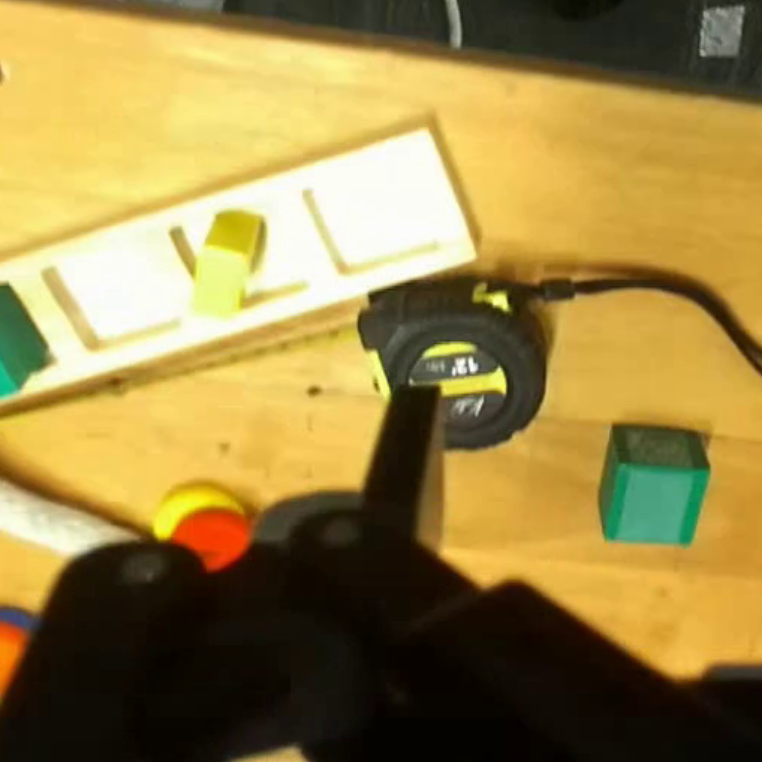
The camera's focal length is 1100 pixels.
Q1. From the camera's view, to catch the tape measure before it topples sideways into the green cube at 654,484, put the support on its left or right side?
A1. Right.

Q2. If this image were projected onto a thin translucent screen, which side of the green cube at 654,484 would the tape measure seem to be on, right or left, to someone standing behind the screen?
A2. Right.

